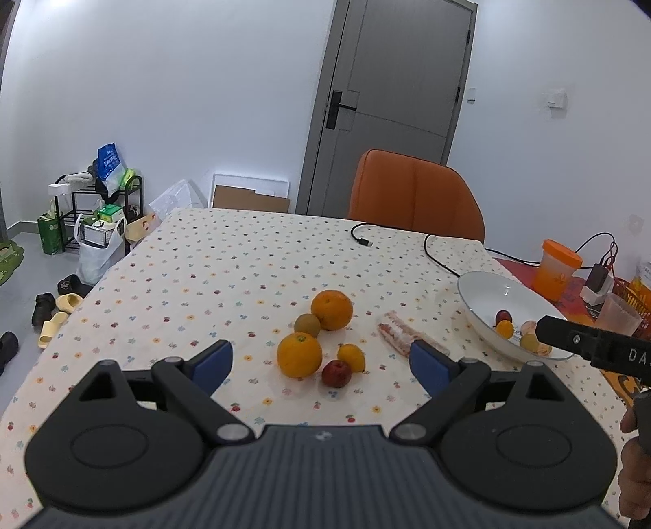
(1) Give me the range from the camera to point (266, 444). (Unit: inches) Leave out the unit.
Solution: 2.2
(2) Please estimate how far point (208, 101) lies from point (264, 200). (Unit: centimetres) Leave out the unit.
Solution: 67.6
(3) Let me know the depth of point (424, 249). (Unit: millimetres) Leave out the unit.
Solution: 571
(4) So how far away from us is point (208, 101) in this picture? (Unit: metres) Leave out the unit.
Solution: 1.415
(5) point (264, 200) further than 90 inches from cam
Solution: no
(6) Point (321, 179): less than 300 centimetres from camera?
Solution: yes
